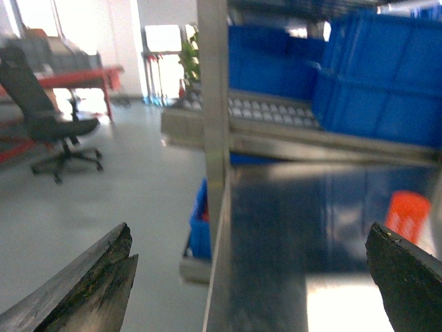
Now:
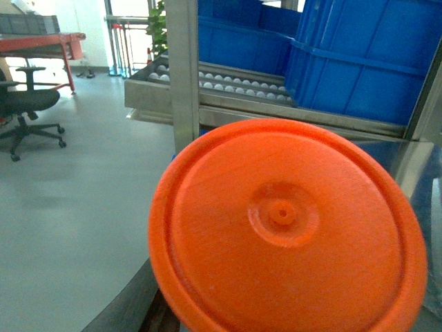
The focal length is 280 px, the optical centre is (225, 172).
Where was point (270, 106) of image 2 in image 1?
[298, 132]
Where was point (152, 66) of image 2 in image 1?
[184, 95]
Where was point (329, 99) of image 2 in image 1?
[357, 123]
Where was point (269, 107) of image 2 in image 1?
[297, 132]
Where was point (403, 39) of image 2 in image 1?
[431, 63]
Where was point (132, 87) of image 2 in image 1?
[167, 115]
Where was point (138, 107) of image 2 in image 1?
[172, 135]
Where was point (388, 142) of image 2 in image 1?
[420, 167]
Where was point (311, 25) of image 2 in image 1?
[336, 54]
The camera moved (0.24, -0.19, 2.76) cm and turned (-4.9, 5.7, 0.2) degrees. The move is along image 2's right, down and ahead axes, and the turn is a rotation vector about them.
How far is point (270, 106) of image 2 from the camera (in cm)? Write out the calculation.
Same point in image 1: (298, 132)
Lens distortion: small
With the camera's turn undone = (298, 132) rotated by (4.9, -5.7, -0.2) degrees = (270, 108)
Disparity in y = 108 − 106 = 2 px, too small to triangulate
Estimated depth ≈ 74.6 cm
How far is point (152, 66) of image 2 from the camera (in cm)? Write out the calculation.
Same point in image 1: (184, 95)
Lens distortion: small
With the camera's turn undone = (184, 95) rotated by (4.9, -5.7, -0.2) degrees = (153, 67)
Disparity in x = 153 − 152 = 1 px, too small to triangulate
Estimated depth ≈ 96.1 cm
